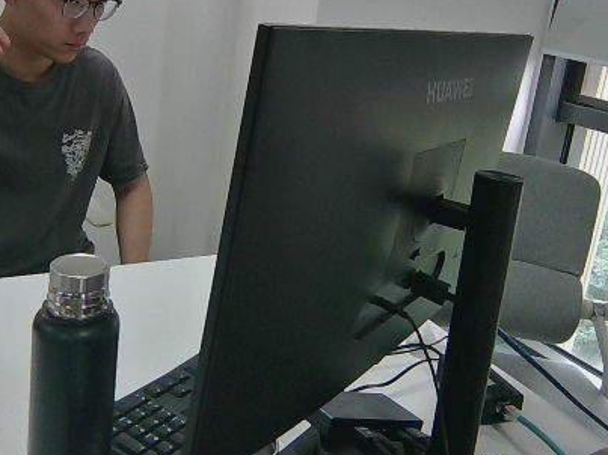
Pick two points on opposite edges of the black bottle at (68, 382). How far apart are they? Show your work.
Real size ≈ 6.6 cm
Edges: (30, 381), (113, 385)
Size in the image = √((113 - 30)² + (385 - 381)²) = 83 px
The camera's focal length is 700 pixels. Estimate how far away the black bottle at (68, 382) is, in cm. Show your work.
Distance from the camera = focal length × real size / size in the image = 700 × 6.6 / 83 = 55.7 cm
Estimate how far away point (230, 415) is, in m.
0.475
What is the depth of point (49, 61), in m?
1.178
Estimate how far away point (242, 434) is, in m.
0.494
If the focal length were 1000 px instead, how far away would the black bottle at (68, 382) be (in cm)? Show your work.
Distance from the camera = focal length × real size / size in the image = 1000 × 6.6 / 83 = 79.5 cm
